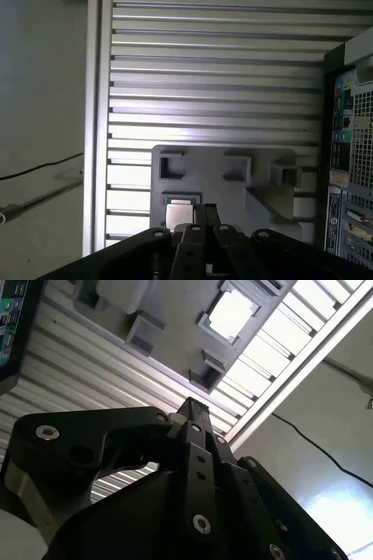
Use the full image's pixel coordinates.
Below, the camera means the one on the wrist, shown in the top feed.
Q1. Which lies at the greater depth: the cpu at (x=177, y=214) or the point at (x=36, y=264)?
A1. point at (x=36, y=264)

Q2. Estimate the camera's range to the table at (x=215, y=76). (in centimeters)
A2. 34.8

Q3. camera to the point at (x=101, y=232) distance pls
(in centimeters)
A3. 36.1

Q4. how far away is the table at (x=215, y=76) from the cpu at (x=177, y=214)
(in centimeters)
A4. 21.4

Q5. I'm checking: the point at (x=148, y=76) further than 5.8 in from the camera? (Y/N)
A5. Y

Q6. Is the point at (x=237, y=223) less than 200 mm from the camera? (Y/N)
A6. N

